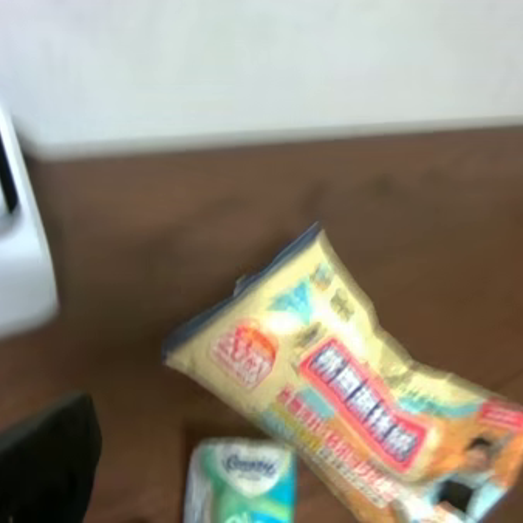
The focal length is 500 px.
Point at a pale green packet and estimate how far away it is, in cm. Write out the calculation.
Location: (243, 469)
Opposite edges: (188, 481), (294, 481)
Span in pixels = 294 - 188 = 106 px
Actual span ~ 5.5 cm
Distance from the camera = focal length * actual span / span in pixels = 500 * 5.5 / 106 = 25.9 cm
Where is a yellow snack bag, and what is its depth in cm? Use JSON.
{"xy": [415, 443], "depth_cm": 29.1}
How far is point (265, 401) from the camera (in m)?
0.277
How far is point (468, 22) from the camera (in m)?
0.481
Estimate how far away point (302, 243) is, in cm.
35.3
